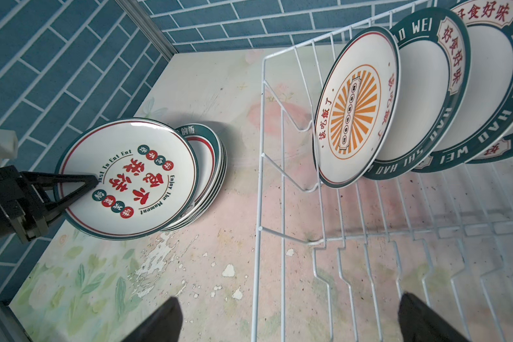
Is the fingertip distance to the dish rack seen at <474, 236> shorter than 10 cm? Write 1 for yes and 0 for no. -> 0
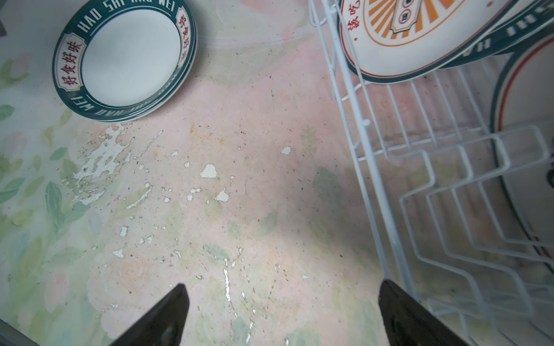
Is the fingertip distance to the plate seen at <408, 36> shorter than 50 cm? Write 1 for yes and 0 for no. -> 1
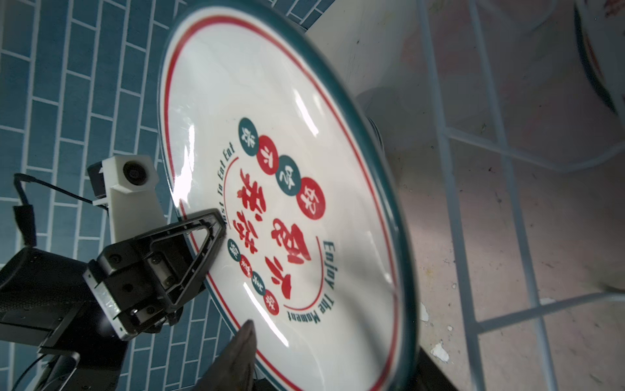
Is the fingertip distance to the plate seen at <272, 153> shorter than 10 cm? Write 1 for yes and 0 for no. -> 1
